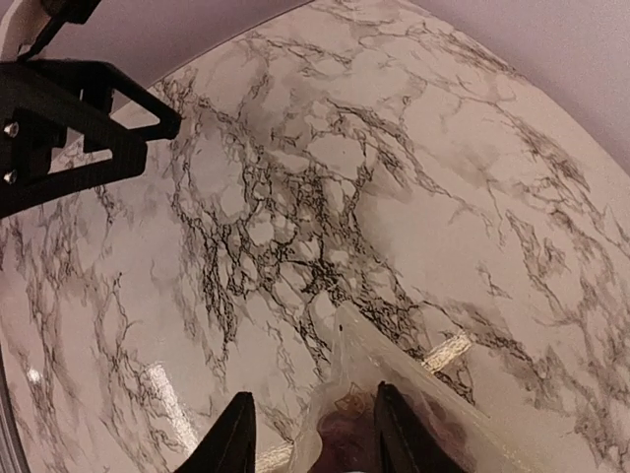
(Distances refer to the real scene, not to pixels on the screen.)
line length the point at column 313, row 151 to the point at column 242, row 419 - 26.2 cm
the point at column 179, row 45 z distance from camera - 43.8 cm
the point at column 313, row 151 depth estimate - 30.6 cm
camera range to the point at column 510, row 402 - 19.2 cm
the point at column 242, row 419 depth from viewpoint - 7.5 cm
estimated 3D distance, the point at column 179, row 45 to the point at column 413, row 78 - 34.9 cm
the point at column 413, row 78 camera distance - 32.4 cm
